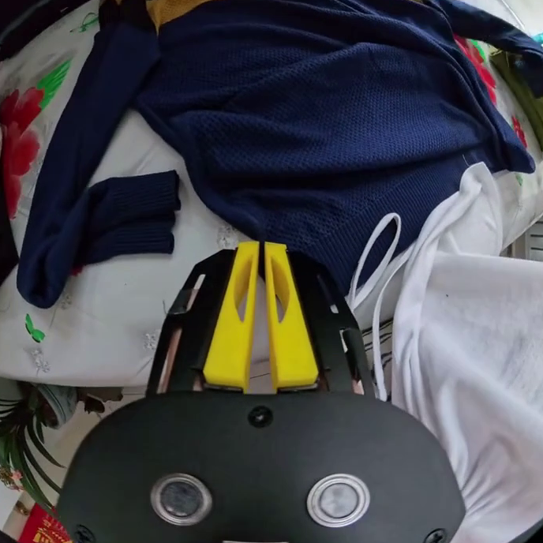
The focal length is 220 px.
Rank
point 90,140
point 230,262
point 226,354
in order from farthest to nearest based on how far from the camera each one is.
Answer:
point 90,140
point 230,262
point 226,354

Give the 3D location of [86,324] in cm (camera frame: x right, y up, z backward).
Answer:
(-18.0, -5.8, -16.9)

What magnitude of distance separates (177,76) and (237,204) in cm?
13.3

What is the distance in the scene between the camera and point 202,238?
0.172m

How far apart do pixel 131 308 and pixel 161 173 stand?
0.120m

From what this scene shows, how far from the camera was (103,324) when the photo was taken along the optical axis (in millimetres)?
172

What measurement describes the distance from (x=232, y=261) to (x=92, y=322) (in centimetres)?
17.5

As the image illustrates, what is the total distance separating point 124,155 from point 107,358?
0.199 m

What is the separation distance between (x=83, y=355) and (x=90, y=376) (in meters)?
0.031

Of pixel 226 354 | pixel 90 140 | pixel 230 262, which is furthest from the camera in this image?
pixel 90 140

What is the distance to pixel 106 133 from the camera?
138 millimetres

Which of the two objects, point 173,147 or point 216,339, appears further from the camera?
point 173,147

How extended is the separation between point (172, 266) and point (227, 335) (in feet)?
0.396

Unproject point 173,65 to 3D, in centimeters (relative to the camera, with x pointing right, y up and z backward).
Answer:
(-8.9, 18.3, -13.1)

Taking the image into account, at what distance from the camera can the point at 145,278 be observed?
0.561ft

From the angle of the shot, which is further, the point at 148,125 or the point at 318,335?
the point at 148,125

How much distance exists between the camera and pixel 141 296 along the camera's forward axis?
173 millimetres

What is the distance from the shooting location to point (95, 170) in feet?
0.501

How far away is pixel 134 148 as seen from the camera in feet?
0.506

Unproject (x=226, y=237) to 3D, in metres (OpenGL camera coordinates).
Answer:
(-0.037, 0.027, -0.174)

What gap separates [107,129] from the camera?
137 millimetres

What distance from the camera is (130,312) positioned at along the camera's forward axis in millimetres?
173

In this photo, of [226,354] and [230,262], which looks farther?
[230,262]
